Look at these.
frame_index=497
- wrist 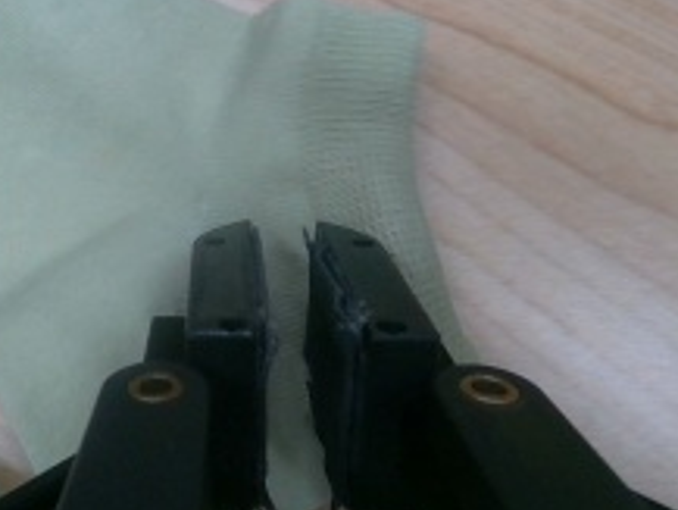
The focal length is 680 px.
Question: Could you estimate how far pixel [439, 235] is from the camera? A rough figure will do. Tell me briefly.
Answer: Roughly 12 cm from the viewpoint.

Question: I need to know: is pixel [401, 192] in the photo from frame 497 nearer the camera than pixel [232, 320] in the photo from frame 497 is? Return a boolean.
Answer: false

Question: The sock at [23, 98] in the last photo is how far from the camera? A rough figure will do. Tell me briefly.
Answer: 10 cm from the camera.

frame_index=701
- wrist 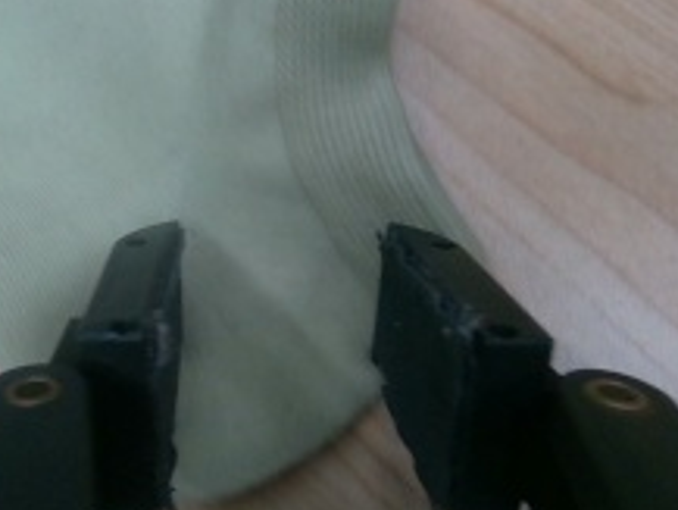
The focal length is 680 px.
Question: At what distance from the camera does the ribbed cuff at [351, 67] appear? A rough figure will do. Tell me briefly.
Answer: Somewhere near 10 cm.

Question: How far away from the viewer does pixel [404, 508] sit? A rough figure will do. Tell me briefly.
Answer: Depth: 11 cm.

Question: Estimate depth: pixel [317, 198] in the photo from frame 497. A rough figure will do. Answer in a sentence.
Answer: That's 10 cm.

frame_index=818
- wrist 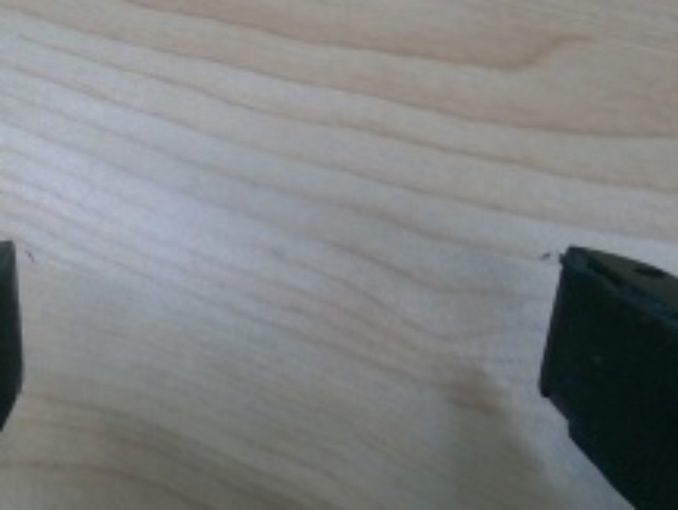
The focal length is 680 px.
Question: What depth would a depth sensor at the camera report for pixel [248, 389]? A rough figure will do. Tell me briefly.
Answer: Around 12 cm.

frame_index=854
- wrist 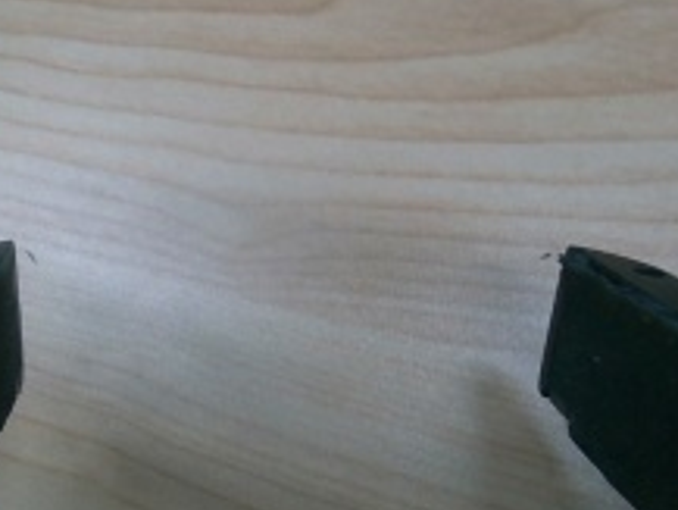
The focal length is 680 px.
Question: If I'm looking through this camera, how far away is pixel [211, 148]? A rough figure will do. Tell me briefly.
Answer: About 14 cm.

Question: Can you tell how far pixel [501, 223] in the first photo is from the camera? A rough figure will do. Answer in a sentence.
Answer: I'd estimate 12 cm.

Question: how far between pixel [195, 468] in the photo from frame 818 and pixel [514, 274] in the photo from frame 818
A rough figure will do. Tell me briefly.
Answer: approx 7 cm

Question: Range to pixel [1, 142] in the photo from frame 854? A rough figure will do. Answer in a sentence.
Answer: That's 14 cm.

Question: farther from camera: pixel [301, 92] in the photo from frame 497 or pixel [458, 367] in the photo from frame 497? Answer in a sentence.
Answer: I think pixel [301, 92] in the photo from frame 497.

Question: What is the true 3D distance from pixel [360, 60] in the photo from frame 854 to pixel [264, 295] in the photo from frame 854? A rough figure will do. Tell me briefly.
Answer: Estimated: 6 cm.

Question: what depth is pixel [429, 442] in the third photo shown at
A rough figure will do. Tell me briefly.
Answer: Somewhere near 12 cm.

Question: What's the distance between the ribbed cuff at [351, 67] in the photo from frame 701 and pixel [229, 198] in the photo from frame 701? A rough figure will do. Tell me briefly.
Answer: Roughly 3 cm in a straight line.

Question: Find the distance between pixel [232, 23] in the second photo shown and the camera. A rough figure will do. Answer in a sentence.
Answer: Pixel [232, 23] in the second photo shown sits about 10 cm away.

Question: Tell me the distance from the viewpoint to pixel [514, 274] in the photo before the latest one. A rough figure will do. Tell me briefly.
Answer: 13 cm.

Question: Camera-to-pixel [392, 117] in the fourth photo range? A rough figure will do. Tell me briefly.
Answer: Approximately 15 cm.

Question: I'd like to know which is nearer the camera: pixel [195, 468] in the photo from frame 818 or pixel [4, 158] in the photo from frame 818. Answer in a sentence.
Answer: I'd say pixel [195, 468] in the photo from frame 818.

